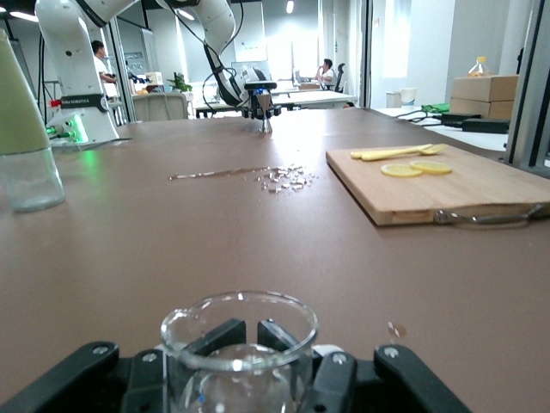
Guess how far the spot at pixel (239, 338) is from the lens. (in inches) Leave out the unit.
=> 5.5
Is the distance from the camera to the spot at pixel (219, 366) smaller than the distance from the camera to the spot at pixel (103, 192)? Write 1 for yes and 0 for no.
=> 1
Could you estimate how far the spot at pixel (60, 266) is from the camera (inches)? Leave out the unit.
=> 12.4
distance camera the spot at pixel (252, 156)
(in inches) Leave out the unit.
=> 28.7
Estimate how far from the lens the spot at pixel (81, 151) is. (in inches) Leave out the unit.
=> 36.7
